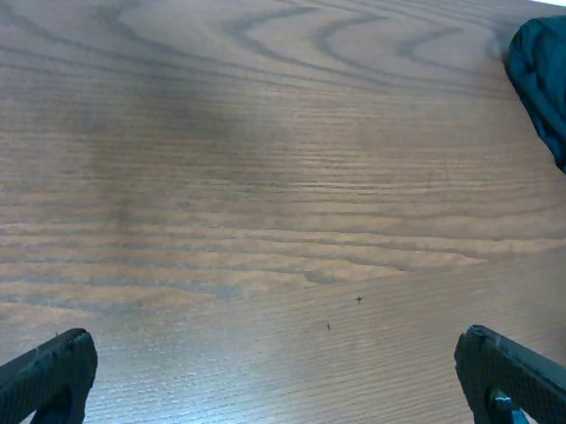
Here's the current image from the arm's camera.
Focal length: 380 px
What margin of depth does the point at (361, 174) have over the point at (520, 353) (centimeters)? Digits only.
30.0

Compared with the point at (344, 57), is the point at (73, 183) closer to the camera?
yes

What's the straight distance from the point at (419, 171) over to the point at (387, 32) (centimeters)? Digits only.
16.7

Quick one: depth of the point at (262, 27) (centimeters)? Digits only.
37.9

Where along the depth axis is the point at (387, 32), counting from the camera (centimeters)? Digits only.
43.6

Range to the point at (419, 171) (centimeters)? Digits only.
40.4

